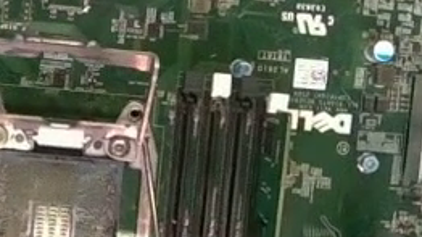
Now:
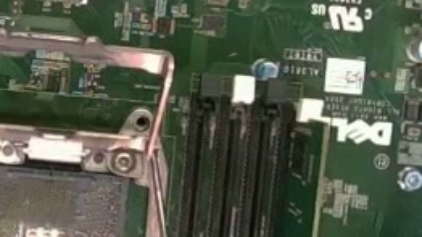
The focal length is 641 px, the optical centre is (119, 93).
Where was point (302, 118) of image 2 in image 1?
[271, 110]
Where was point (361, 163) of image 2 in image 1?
[325, 149]
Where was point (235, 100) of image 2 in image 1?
[215, 95]
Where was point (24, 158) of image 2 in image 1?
[34, 145]
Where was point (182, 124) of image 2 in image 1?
[170, 116]
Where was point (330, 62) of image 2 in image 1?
[298, 61]
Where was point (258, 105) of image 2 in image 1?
[234, 99]
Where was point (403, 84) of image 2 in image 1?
[361, 81]
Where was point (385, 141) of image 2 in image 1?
[346, 130]
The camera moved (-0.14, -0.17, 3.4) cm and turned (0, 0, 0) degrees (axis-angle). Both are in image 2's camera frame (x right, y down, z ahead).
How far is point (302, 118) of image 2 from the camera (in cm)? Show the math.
In image 1: (271, 110)
Lens distortion: small
Corrected for the turn = (271, 110) rotated by (0, 0, 0) degrees = (271, 110)
Parallax in x = 271 - 302 = -31 px
Pixels from centre = 271 - 119 = 152 px
Depth = (focal length * move right - pixels from centre * move ahead) / parallax = (641 * (-0.14) - 152 * 3.4) / (-31) = (-89.74 - 516.8) / (-31) = -606.54 / (-31) = 19.6 cm
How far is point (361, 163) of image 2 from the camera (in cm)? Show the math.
In image 1: (325, 149)
Lens distortion: small
Corrected for the turn = (325, 149) rotated by (0, 0, 0) degrees = (325, 149)
Parallax in x = 325 - 361 = -36 px
Pixels from centre = 325 - 119 = 206 px
Depth = (focal length * move right - pixels from centre * move ahead) / parallax = (641 * (-0.14) - 206 * 3.4) / (-36) = (-89.74 - 700.4) / (-36) = -790.14 / (-36) = 21.9 cm
